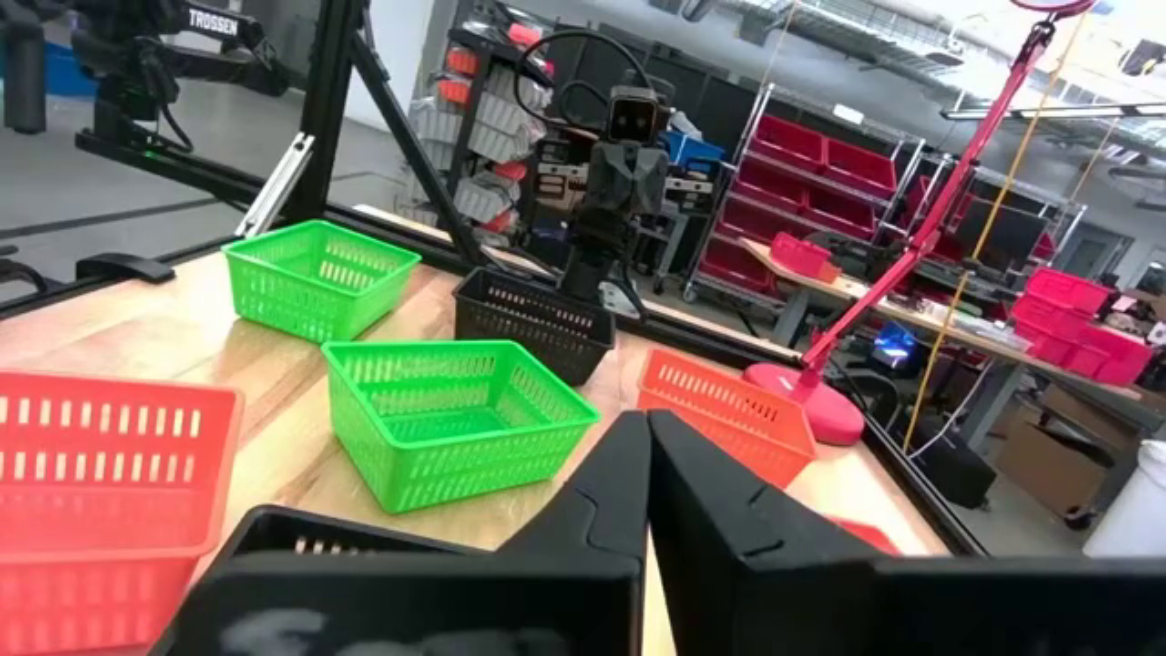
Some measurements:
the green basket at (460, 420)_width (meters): 0.159
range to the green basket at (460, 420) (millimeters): 434
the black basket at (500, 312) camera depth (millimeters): 523
